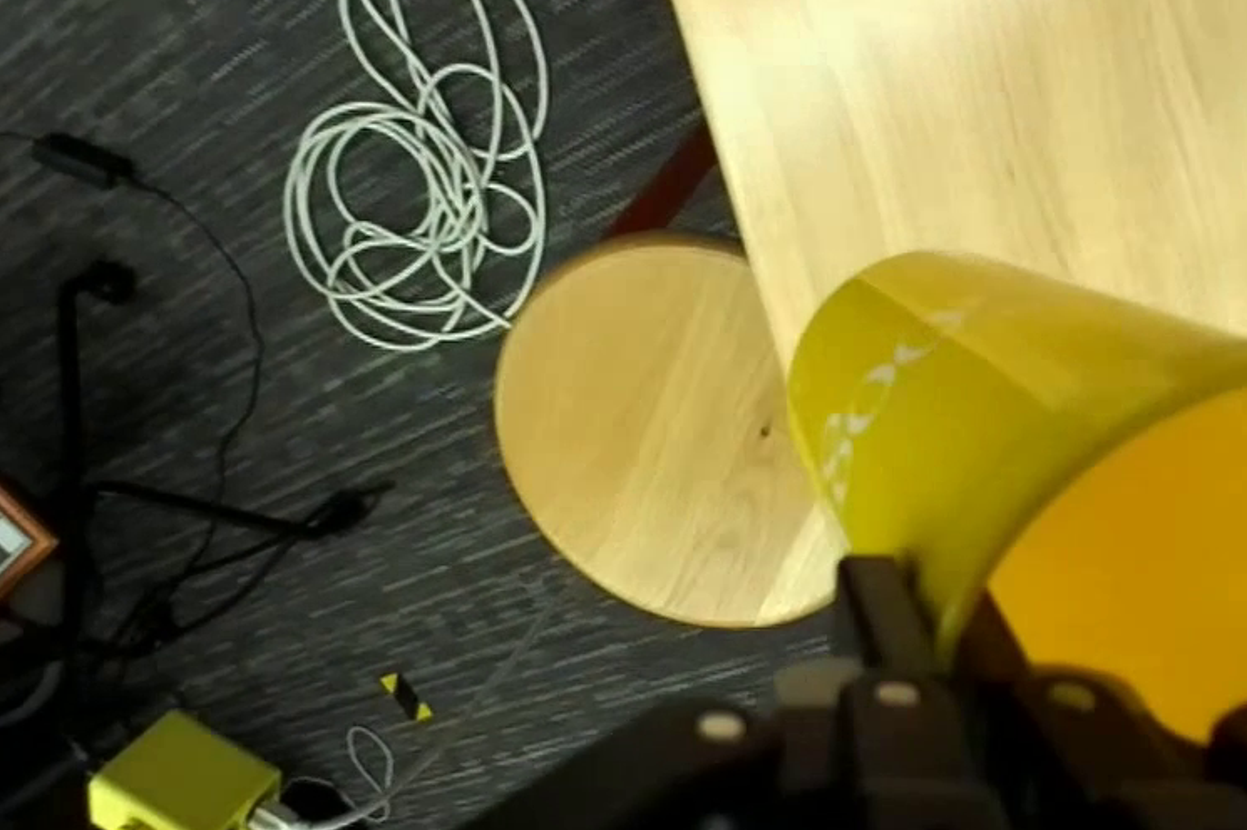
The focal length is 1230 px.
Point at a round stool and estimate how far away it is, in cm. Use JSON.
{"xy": [645, 422], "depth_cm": 94.7}
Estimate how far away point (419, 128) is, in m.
1.63
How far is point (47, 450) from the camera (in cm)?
217.3
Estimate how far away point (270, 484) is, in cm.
204.0
